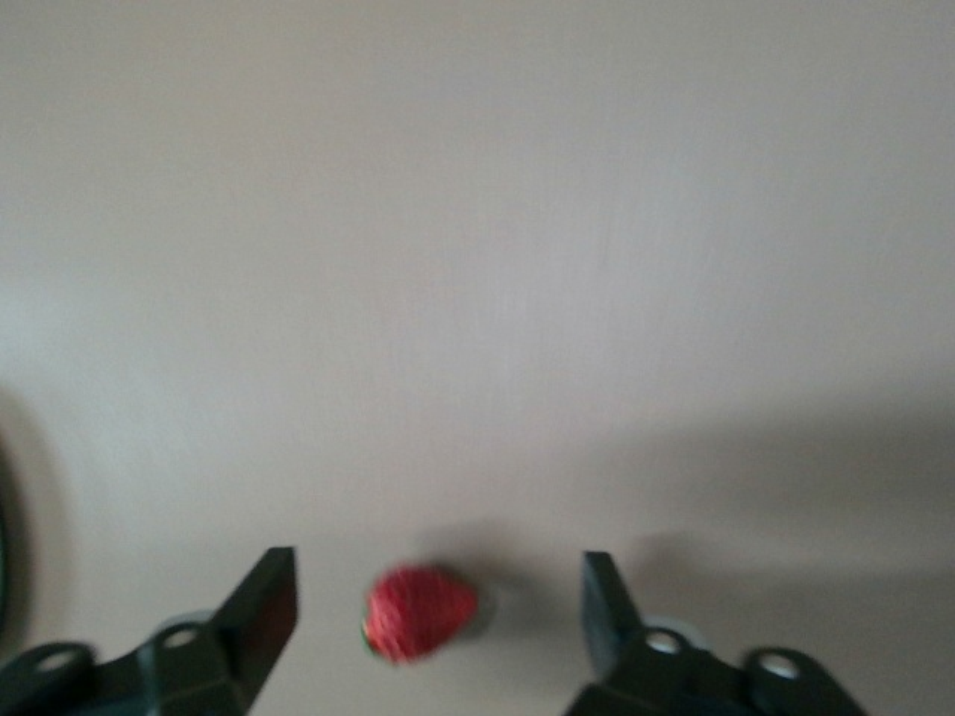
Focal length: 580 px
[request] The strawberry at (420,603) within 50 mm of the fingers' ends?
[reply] yes
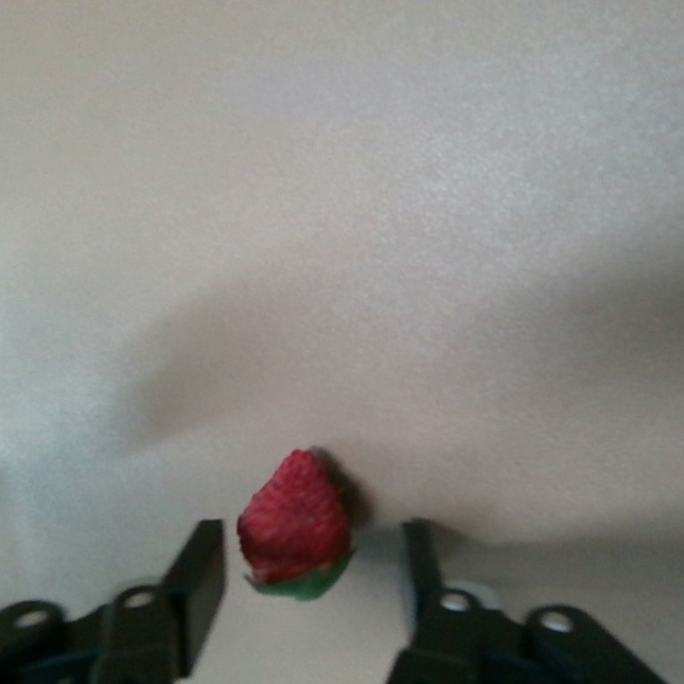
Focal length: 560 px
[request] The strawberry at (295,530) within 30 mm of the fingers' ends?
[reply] yes
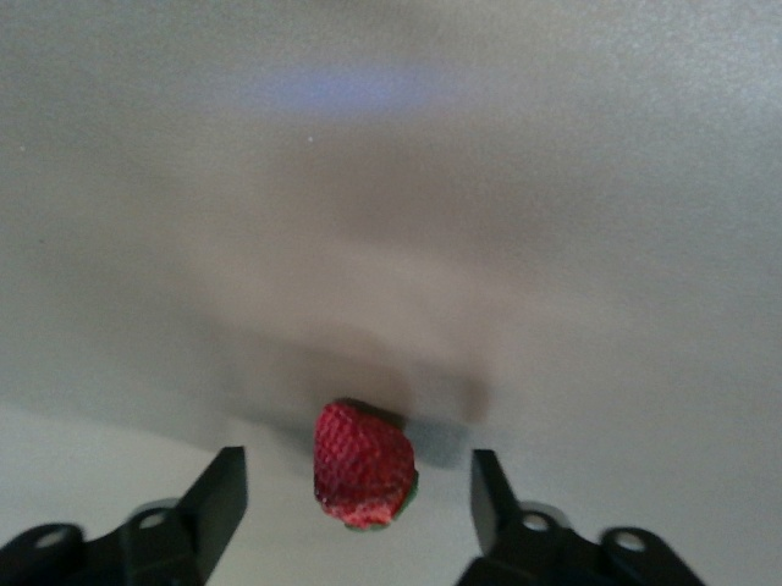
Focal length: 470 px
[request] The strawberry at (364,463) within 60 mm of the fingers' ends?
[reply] yes
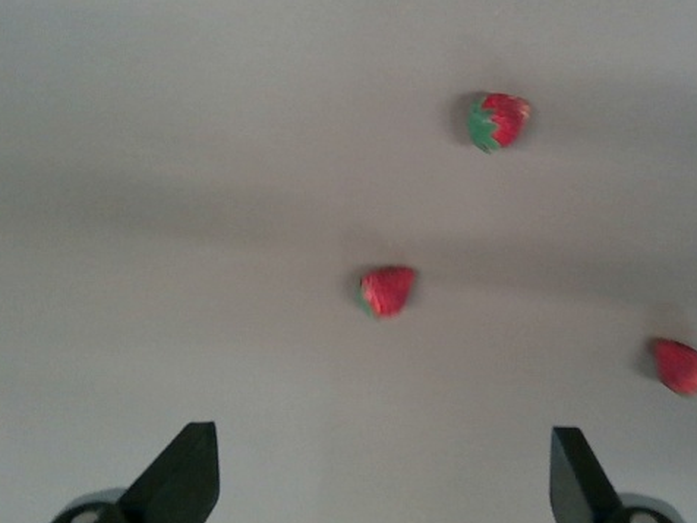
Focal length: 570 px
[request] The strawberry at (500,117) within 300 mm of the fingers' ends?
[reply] yes
